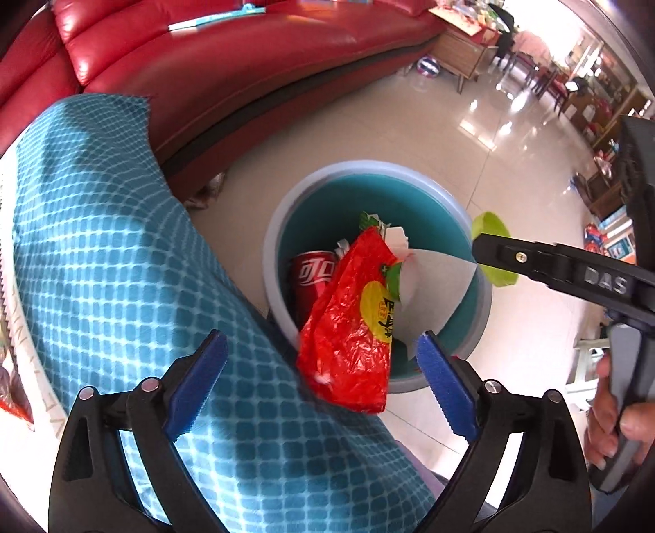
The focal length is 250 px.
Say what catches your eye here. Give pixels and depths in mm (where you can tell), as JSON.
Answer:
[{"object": "cola can", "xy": [312, 274], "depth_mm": 278}, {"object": "teal trash bin", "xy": [368, 165], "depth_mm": 250}, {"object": "teal checked cloth", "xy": [102, 245]}, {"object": "red snack bag", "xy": [348, 328], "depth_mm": 191}]

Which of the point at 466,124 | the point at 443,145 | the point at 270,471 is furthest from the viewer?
the point at 466,124

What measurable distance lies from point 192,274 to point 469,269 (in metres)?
0.266

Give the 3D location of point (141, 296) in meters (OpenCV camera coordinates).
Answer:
(-0.099, 0.017, 0.114)

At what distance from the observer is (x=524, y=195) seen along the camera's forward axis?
0.912 meters

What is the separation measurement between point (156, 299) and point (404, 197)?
27.1 cm

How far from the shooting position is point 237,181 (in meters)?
0.720

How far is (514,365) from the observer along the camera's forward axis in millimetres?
610

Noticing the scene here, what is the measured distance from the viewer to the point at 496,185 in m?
0.894

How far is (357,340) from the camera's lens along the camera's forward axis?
0.610 feet

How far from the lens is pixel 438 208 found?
265 millimetres

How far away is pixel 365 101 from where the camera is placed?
954 mm

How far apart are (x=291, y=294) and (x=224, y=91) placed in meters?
0.429

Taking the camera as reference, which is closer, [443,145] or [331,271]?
[331,271]

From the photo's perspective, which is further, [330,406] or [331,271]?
[331,271]

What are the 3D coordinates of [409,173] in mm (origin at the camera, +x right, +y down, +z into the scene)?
(98, -103, 255)

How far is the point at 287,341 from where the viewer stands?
18.6 centimetres

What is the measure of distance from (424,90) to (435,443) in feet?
5.381
